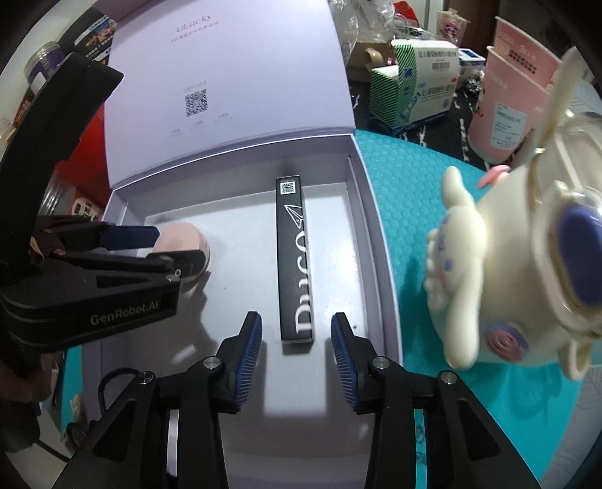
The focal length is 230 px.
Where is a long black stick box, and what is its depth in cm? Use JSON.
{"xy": [291, 242], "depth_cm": 15.0}
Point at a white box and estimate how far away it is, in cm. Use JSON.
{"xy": [295, 432], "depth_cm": 12.8}
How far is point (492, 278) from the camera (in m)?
0.06
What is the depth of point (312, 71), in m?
0.12
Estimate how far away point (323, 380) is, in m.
0.14
